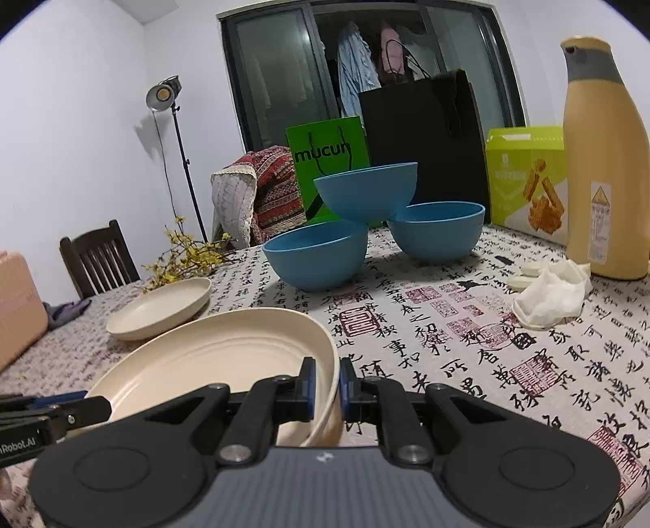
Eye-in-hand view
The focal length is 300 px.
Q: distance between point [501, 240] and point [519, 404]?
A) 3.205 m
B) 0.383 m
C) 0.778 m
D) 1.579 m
B)
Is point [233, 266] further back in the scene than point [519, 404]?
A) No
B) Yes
B)
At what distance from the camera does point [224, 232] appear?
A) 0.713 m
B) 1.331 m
B)
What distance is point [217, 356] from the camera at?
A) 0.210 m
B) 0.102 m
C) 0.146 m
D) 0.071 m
A)
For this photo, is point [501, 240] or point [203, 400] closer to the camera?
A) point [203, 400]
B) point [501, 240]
A)
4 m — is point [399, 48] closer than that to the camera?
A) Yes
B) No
A)
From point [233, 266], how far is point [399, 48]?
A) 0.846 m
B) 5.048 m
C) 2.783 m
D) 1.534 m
C)
